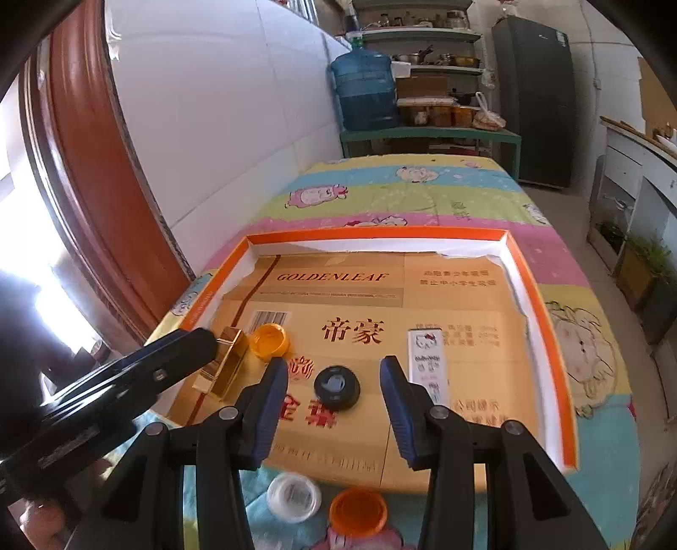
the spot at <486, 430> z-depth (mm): 65
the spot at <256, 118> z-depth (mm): 435
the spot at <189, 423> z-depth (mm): 166
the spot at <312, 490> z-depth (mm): 114
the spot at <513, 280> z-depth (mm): 205
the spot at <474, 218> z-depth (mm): 308
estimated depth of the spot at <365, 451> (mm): 138
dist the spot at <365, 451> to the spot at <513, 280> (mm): 198
